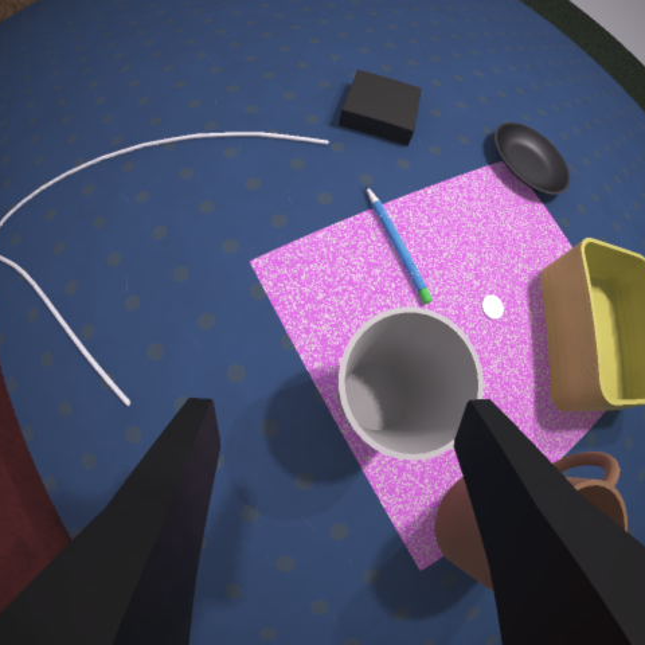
Prompt: Left or right of the gripper: the pen at <401, 249>?
Response: Right.

Prompt: Sideways adjustment for the bin at <618, 329>? Say it as you would aloud.
Response: Right by thirty-one centimetres.

Prompt: Determine the left-right offset of the bowl at <532, 157> from the fingertips. Say it as you would aloud.
Response: Right by twenty-four centimetres.

Prompt: Is the target, the box at <380, 108>, left or right of where the fingers are?
Response: Right.

